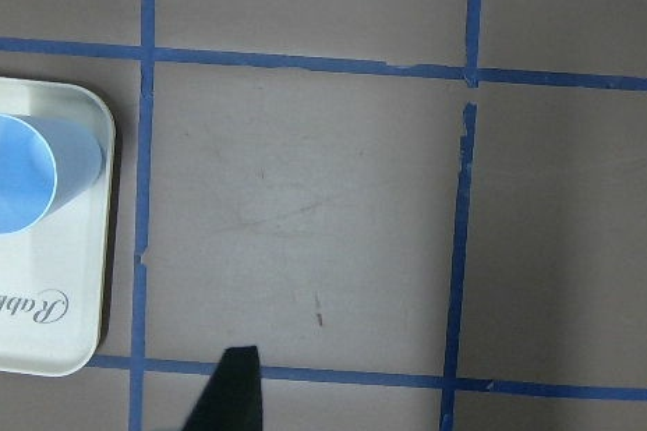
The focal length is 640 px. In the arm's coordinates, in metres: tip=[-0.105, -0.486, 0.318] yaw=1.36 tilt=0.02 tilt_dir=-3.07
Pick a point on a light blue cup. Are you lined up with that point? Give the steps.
Light blue cup: at (9, 175)
Where the gripper would land: (423, 163)
Offset right in the image: about -0.295 m
Offset up in the image: about -0.003 m
Image right, in the arm's axes = (cos(yaw), sin(yaw)) = (cos(1.36), sin(1.36)) = (0.209, 0.978)
Image up, in the arm's axes = (-sin(yaw), cos(yaw)) = (-0.978, 0.209)
Move = offset right * image right + offset up * image up = -0.295 * (0.209, 0.978) + (-0.003) * (-0.978, 0.209) = (-0.059, -0.289) m
Target = tip + move = (-0.105, -0.486) + (-0.059, -0.289) = (-0.164, -0.775) m
Length of the move = sqrt((-0.059)^2 + (-0.289)^2) = 0.295 m
Lined up (within 0.02 m)? 0.295 >= 0.02, so no
